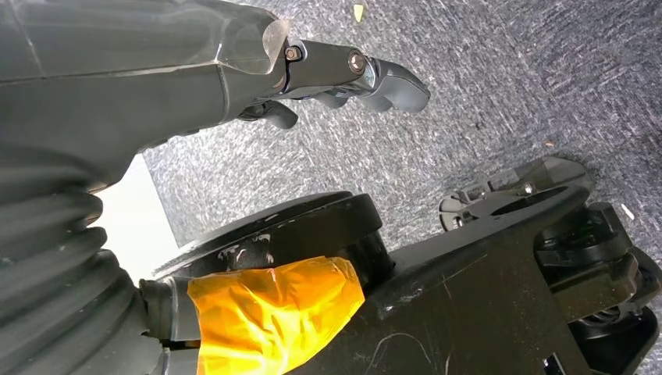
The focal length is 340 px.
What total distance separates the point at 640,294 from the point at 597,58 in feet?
2.928

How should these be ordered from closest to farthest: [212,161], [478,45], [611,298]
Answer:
[611,298]
[478,45]
[212,161]

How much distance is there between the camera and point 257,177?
1708mm

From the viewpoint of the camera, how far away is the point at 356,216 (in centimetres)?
17.0

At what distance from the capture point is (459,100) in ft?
3.568

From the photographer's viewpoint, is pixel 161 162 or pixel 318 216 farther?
pixel 161 162

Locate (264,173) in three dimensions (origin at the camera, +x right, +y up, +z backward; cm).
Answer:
(-34.1, 8.8, -167.2)

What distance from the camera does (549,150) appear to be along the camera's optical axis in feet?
3.118

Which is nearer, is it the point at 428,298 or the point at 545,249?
the point at 428,298

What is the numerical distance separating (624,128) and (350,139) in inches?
33.31

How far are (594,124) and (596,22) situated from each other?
0.263m

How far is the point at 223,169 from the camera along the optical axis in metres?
1.858

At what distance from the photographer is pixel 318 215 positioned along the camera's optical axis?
0.506 ft

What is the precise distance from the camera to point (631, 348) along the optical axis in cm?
23.9

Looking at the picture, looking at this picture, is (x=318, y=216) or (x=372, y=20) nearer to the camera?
(x=318, y=216)

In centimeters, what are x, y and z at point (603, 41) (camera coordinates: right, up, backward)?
(69.6, 38.6, -85.7)

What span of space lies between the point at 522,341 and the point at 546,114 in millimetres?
958

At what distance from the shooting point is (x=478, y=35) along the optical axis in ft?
3.390

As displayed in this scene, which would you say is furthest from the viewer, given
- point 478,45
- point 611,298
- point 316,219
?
point 478,45

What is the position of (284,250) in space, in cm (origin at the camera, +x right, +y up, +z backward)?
(-2.0, -2.5, -14.2)

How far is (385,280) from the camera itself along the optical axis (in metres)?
0.167

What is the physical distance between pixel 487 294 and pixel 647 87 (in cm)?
98.7

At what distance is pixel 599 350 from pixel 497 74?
947 mm
